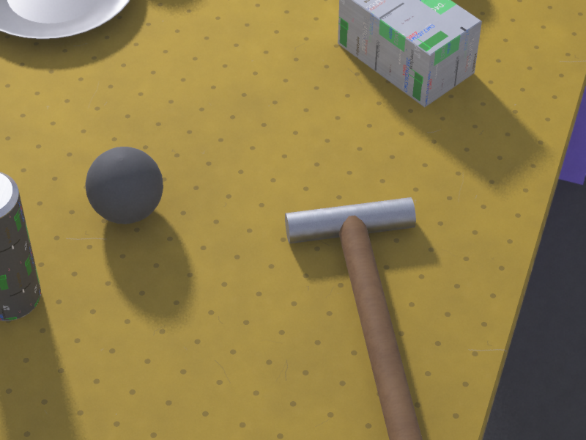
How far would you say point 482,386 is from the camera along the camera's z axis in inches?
43.37

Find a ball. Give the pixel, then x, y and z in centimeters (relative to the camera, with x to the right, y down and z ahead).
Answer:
(124, 185), at (-14.2, -2.9, 116.0)

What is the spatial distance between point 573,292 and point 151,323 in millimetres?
1067

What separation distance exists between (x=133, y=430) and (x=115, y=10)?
18.57 inches

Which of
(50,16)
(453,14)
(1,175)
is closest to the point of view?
(1,175)

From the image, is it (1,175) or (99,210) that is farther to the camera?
(99,210)

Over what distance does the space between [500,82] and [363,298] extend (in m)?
0.310

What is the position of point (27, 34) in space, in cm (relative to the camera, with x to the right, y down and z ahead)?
(-25.7, -17.9, 134.0)

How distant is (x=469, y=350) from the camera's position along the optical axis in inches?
44.24

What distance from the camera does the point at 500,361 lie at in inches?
43.99

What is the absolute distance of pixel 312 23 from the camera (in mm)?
1377

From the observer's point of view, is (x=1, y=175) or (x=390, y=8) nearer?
(x=1, y=175)

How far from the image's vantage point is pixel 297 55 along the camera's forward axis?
1.347 metres

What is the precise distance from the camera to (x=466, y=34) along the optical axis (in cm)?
127.4

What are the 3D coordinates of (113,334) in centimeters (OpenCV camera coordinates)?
(-14.7, 9.3, 113.4)

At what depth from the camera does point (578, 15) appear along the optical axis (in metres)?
1.386

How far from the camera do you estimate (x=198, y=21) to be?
137.8cm

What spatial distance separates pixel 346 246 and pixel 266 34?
293 millimetres
